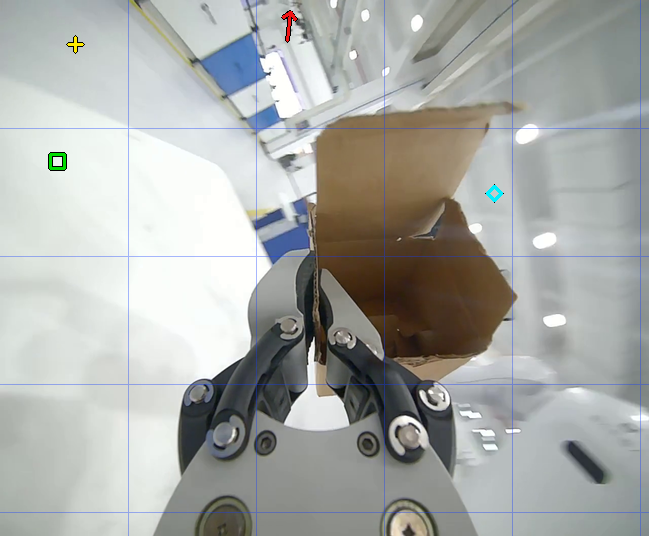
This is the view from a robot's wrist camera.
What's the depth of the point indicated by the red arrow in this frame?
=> It's about 5.2 meters away.
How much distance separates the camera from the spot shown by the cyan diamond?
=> Depth: 4.6 meters.
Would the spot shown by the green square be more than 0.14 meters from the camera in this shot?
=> yes
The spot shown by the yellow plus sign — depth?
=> It's roughly 1.2 meters from the lens.
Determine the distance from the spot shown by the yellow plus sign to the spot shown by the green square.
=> About 1.9 meters, straight-line.
